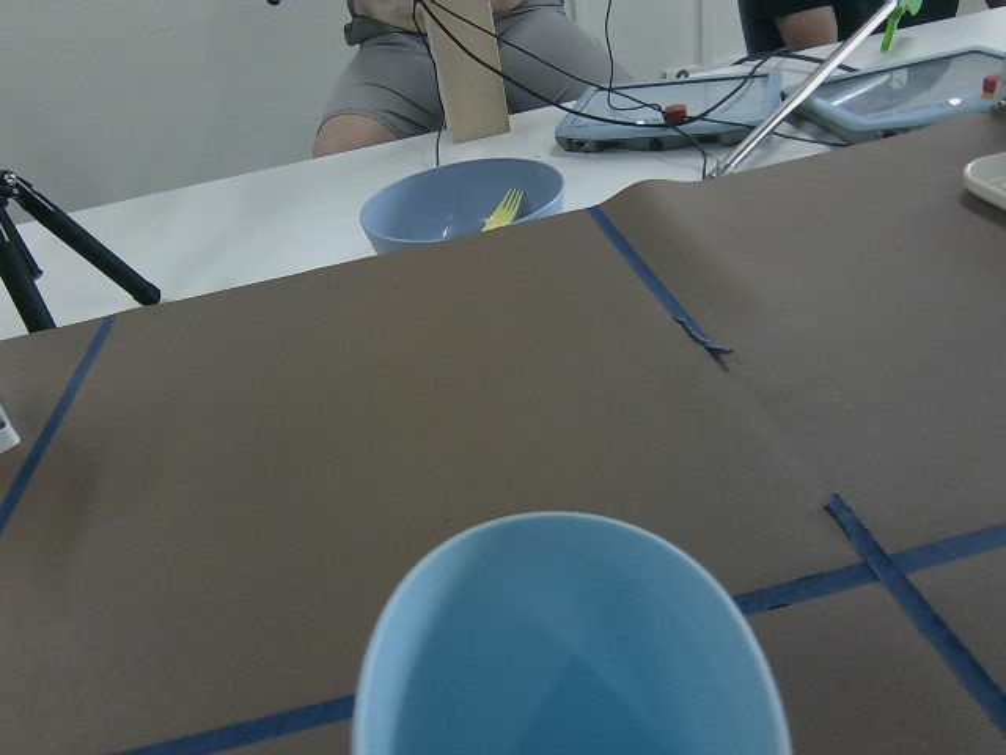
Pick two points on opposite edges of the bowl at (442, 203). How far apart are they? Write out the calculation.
True size ≈ 19.5 cm
Edges: (362, 221), (561, 176)
Size in the image = √((561 - 362)² + (221 - 176)²) = 204 px
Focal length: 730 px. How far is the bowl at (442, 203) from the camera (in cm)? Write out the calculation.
Distance from the camera = focal length · true size / size in the image = 730 · 19.5 / 204 = 69.8 cm
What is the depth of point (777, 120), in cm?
89.4
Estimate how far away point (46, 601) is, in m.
0.34
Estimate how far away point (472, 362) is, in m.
0.45
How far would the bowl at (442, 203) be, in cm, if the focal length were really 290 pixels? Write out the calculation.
Distance from the camera = focal length · true size / size in the image = 290 · 19.5 / 204 = 27.7 cm
